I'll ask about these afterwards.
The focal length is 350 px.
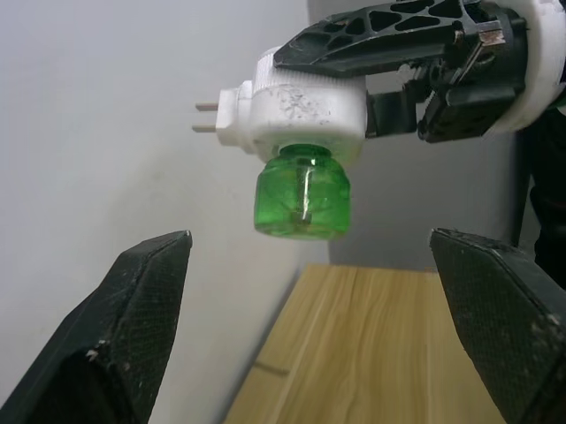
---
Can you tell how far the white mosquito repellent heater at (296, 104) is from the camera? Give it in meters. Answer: 0.123m
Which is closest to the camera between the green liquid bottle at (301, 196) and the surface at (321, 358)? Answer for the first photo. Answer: the green liquid bottle at (301, 196)
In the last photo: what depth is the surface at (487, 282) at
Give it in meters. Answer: 0.075m
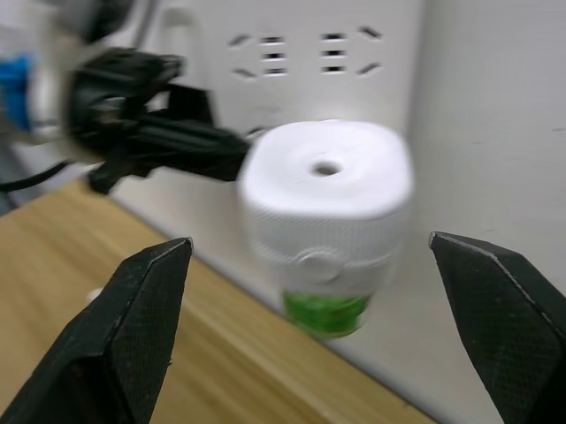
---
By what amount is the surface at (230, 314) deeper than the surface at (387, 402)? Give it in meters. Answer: 0.072m
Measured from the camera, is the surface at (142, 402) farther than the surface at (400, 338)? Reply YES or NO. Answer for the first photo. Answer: NO
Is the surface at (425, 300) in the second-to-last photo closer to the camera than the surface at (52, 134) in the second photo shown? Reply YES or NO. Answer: NO
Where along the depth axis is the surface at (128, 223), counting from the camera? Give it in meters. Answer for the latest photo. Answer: 0.496m
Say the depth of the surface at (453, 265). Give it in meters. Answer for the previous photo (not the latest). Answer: 0.090m
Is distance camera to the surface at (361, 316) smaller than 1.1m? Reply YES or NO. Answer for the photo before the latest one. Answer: YES
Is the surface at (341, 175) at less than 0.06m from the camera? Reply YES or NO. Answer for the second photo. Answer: NO
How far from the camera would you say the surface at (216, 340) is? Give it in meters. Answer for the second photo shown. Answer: 0.356m
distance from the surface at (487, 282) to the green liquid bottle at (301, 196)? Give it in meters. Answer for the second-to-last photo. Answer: 0.067m
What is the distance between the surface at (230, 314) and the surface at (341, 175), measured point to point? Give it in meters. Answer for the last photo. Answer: 0.298m
